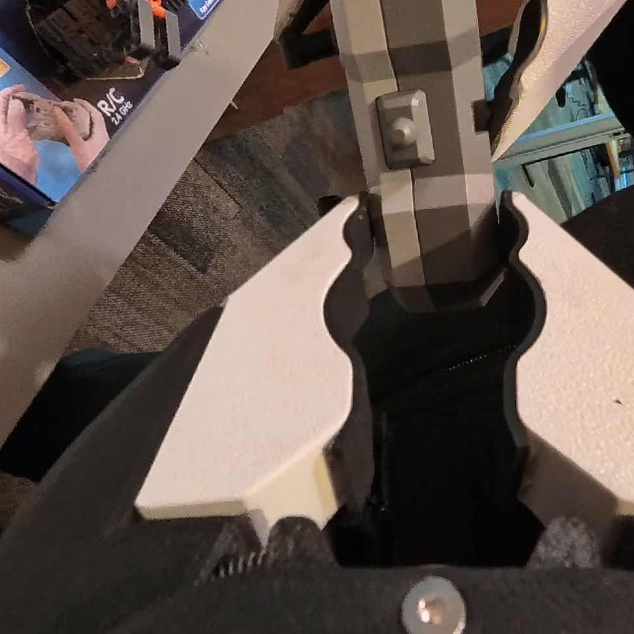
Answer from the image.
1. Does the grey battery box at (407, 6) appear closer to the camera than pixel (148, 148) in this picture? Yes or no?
yes
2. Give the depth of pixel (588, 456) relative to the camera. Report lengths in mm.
~64 mm
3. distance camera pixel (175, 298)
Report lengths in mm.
~1419 mm
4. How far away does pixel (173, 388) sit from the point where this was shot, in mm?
~86 mm
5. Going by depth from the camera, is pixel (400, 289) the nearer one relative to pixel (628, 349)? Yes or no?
no
